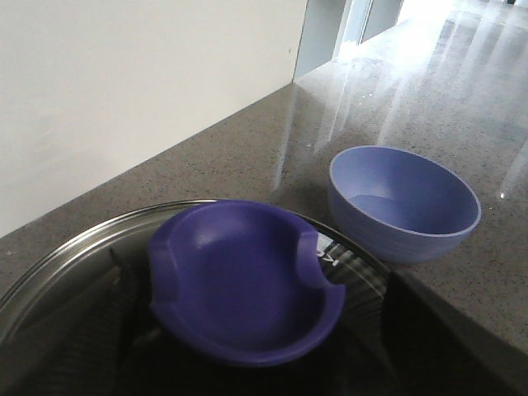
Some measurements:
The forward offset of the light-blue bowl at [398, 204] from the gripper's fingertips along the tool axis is 33.6cm.
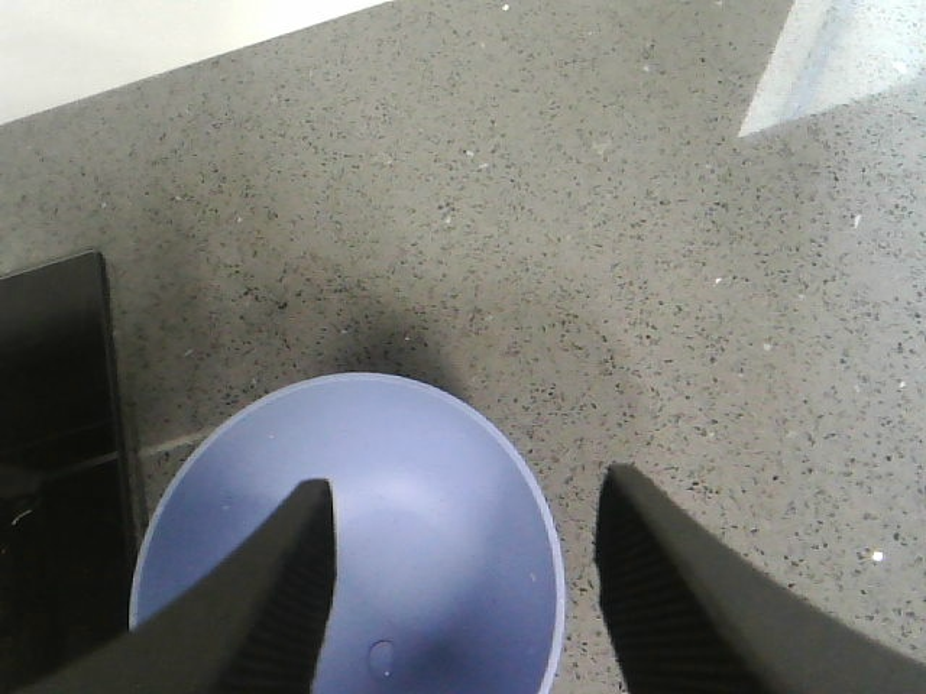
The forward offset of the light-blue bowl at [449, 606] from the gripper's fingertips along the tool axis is 14.0cm.
